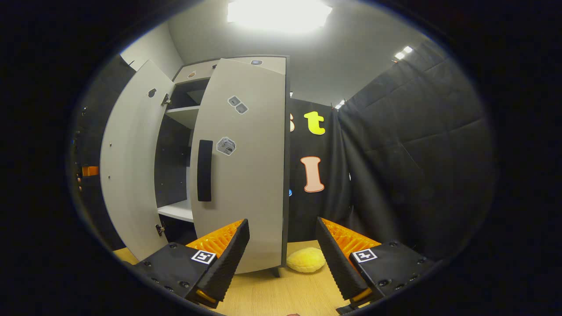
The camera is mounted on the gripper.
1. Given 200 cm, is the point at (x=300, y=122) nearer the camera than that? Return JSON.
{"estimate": true}
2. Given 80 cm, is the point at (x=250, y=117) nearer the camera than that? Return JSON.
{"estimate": true}
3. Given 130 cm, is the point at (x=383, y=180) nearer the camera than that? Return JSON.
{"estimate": true}
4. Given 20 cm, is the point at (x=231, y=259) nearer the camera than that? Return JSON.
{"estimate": true}
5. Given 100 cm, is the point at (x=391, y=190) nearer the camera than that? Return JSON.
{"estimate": true}
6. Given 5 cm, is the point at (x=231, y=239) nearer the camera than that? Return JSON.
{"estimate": false}
